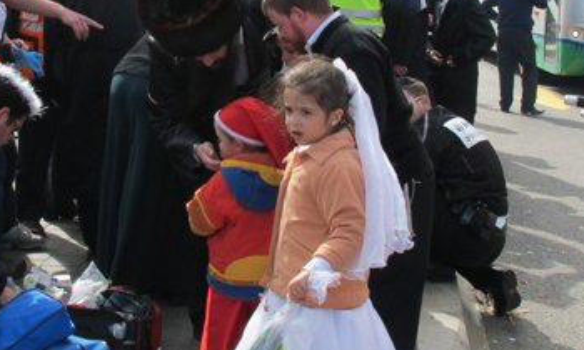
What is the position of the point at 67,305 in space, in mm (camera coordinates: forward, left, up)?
(4564, 962, -560)

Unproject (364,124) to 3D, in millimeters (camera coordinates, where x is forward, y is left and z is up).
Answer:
(3395, -228, 162)

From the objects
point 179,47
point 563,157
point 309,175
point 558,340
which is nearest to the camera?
point 309,175

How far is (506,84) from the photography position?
13.5 metres

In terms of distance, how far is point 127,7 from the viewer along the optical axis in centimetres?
571

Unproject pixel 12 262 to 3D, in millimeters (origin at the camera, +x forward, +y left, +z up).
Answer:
(5971, 1575, -494)

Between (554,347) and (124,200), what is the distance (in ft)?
7.38

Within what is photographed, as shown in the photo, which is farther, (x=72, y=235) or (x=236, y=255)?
(x=72, y=235)

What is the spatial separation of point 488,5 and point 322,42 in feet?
28.2

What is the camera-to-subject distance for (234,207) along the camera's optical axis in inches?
151

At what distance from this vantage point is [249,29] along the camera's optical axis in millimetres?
4565

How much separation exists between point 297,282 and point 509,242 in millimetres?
4322

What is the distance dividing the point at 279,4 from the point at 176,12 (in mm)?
509

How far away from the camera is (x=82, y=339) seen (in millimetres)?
4073

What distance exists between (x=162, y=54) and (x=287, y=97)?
1.32 meters

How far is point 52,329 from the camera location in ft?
12.7

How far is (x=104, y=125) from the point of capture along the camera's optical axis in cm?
602

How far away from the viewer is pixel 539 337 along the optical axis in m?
5.57

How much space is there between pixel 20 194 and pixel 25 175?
0.13 m

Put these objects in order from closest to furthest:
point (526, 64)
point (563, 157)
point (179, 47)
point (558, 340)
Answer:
1. point (179, 47)
2. point (558, 340)
3. point (563, 157)
4. point (526, 64)

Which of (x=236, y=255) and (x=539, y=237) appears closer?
(x=236, y=255)

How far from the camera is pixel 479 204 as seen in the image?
5.55m

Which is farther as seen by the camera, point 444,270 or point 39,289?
point 444,270
